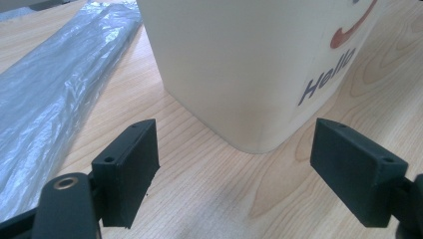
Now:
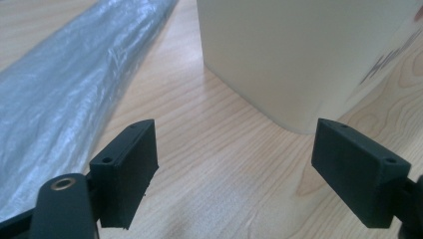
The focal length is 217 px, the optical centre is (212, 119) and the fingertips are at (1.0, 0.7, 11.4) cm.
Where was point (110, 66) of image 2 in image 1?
[66, 99]
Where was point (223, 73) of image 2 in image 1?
[182, 97]
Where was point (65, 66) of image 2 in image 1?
[21, 102]
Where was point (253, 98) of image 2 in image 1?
[209, 121]
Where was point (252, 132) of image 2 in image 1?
[209, 156]
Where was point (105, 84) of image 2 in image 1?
[61, 119]
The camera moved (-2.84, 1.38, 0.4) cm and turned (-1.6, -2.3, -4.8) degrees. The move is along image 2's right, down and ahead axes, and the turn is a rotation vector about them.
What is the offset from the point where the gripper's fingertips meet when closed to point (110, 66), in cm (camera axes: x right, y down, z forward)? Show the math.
Match in image 1: (66, 99)
Lens distortion: small
Corrected for the turn = (66, 99) rotated by (1.6, 2.3, 4.8) degrees = (80, 82)
Disparity in x = 80 - 110 = -30 px
Pixels from centre = 80 - 212 = -132 px
Depth = (focal length * move right - pixels from centre * move ahead) / disparity = (217 * (-2.84) - (-132) * 0.4) / (-30) = (-616.28 - (-52.8)) / (-30) = -563.48 / (-30) = 18.8 cm
Right of the camera = (x - centre x) * depth / focal length = (110 - 212) * 18.8 / 217 = -8.8 cm
Down from the camera = (y - centre y) * depth / focal length = (66 - 119) * 18.8 / 217 = -4.6 cm
From the fingertips = (right, down, depth) - fingertips = (-8.8, -4.6, 18.8) - (1.0, 0.7, 11.4) = (-9.8, -5.3, 7.4) cm
Would the fingertips close on that exact spot? no
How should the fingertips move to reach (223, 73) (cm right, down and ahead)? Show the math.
Match in image 1: (182, 97)
Lens distortion: small
Corrected for the turn = (182, 97) rotated by (1.6, 2.3, 4.8) degrees = (193, 89)
Disparity in x = 193 - 223 = -30 px
Pixels from centre = 193 - 212 = -19 px
Depth = (focal length * move right - pixels from centre * move ahead) / disparity = (217 * (-2.84) - (-19) * 0.4) / (-30) = (-616.28 - (-7.6)) / (-30) = -608.68 / (-30) = 20.3 cm
Right of the camera = (x - centre x) * depth / focal length = (223 - 212) * 20.3 / 217 = 1.0 cm
Down from the camera = (y - centre y) * depth / focal length = (73 - 119) * 20.3 / 217 = -4.3 cm
From the fingertips = (right, down, depth) - fingertips = (1.0, -4.3, 20.3) - (1.0, 0.7, 11.4) = (0.0, -5.0, 8.9) cm
Would the fingertips close on that exact spot? no
